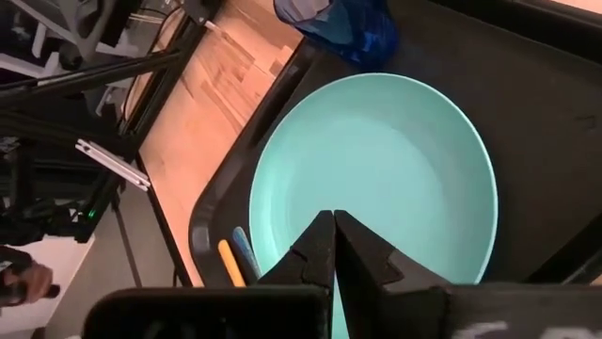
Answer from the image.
depth check: the point at [190, 214] beyond the point at [62, 221]? True or false?
False
Distance from the point at [123, 282] to the point at [190, 214]? No need to be exact. Use a full sentence.
In the real scene, the point at [190, 214] and the point at [123, 282] are separated by 85 inches, point to point.
From this vantage point, how far off is the point at [200, 249]? No need to be exact. Use a full sentence.
In camera coordinates, the point at [200, 249] has a depth of 17 inches.
At what distance from the camera does the point at [123, 282] appear? No need to be exact. Use a full sentence.
As far as I can tell, the point at [123, 282] is 86 inches from the camera.
